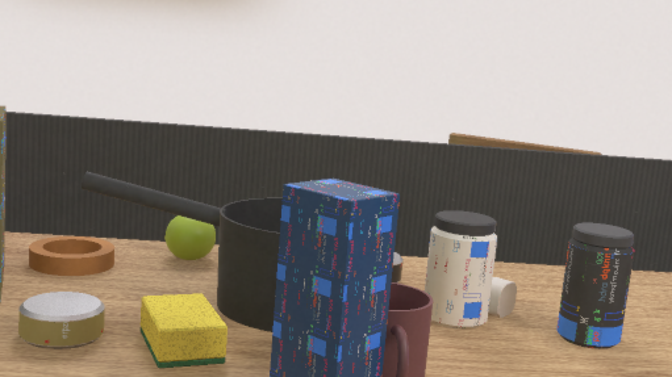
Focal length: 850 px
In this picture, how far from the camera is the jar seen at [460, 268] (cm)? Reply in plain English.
The jar seen at [460, 268] appears at a camera distance of 98.9 centimetres.
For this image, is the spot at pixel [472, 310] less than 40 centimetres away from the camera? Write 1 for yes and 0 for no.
0
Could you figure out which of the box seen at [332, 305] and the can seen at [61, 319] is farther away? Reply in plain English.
Of the pair the box seen at [332, 305] and the can seen at [61, 319], the one farther out is the can.
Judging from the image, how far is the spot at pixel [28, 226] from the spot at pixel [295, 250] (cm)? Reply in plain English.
Going straight from the spot at pixel [28, 226] to the spot at pixel [295, 250] covers 99.7 centimetres.
